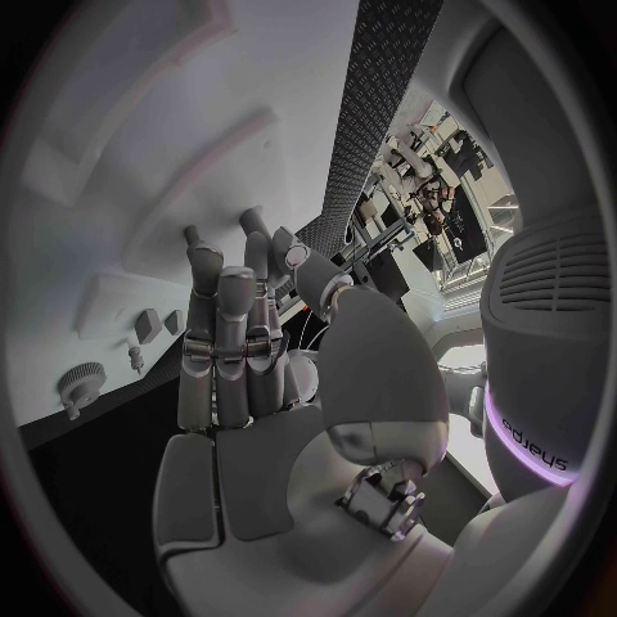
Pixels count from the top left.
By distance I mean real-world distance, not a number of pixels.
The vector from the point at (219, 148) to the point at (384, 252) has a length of 1.315 m.
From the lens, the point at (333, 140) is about 0.114 m away.
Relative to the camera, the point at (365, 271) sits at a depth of 1.119 m.
